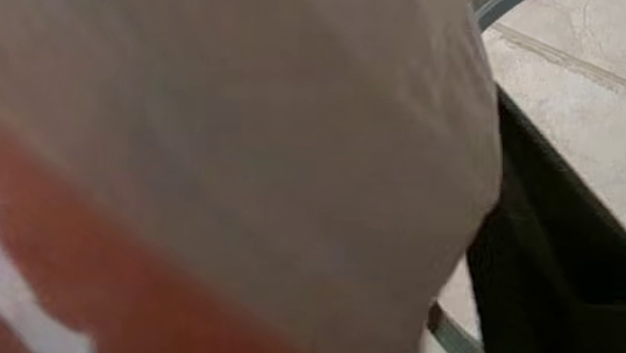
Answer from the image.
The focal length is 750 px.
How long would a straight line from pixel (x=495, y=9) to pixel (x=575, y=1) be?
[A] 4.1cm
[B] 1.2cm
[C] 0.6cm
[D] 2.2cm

A

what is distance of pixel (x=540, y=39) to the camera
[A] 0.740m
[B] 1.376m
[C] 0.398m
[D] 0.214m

C

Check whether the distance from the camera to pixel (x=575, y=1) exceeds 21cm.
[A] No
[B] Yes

B

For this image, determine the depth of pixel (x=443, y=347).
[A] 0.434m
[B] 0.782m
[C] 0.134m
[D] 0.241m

A

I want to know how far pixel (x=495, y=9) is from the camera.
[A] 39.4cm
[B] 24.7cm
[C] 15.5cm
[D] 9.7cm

A

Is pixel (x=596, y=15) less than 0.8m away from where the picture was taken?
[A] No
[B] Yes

B

